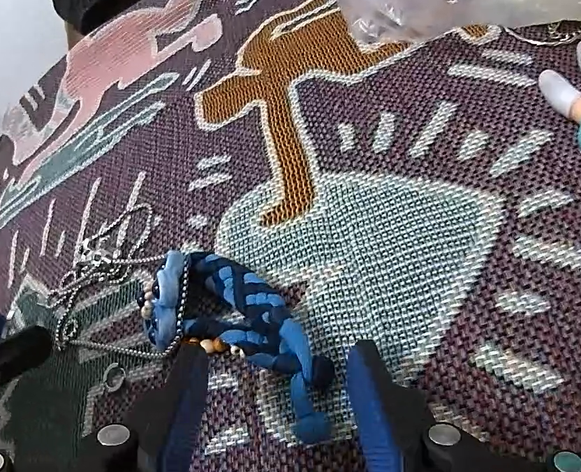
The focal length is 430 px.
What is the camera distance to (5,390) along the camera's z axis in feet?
0.640

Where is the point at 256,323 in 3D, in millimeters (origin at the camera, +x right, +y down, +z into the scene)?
(-11, 29, 142)

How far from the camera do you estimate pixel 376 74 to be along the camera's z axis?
0.652 feet

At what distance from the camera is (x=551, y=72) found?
0.134m

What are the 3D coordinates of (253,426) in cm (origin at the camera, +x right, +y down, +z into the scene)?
(-1.2, 6.2, 13.0)

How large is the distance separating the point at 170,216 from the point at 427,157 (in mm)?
125

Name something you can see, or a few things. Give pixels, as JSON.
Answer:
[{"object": "cord", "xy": [262, 330]}]

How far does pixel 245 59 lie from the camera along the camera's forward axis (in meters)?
0.262

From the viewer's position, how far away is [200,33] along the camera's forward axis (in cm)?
32.7

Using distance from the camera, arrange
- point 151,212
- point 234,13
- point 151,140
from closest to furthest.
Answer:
point 151,212
point 151,140
point 234,13

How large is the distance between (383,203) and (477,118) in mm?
55

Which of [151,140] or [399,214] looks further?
[151,140]

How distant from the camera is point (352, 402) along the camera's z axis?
4.04 inches

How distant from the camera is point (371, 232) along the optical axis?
0.494 ft

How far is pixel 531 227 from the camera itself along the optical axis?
125 mm

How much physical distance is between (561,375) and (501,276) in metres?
0.037

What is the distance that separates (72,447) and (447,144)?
0.202 metres

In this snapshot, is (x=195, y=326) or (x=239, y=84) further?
(x=239, y=84)
